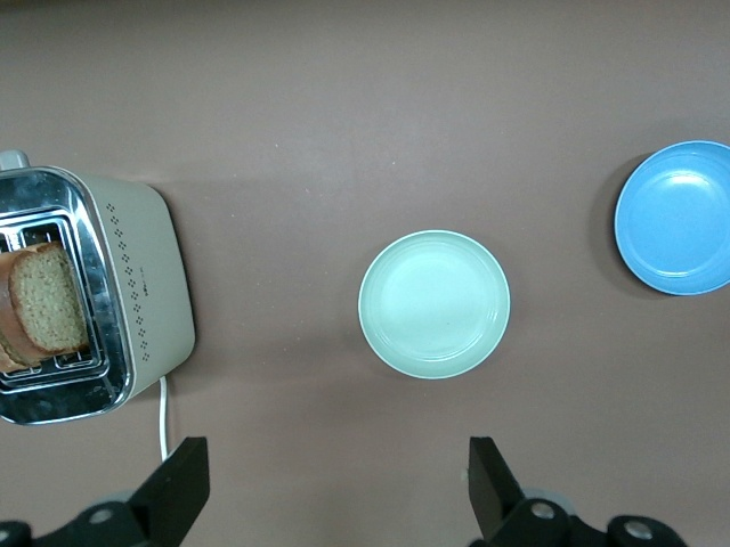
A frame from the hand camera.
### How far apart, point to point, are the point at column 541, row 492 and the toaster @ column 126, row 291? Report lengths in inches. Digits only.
24

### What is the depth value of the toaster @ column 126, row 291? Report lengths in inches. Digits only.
17

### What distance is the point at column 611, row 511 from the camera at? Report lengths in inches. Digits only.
25

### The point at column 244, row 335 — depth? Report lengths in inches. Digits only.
24

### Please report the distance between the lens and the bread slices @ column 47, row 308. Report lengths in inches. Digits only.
16

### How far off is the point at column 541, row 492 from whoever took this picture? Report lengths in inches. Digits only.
25

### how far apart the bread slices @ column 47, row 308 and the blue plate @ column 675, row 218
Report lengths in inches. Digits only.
29

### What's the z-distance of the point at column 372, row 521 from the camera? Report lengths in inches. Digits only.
25

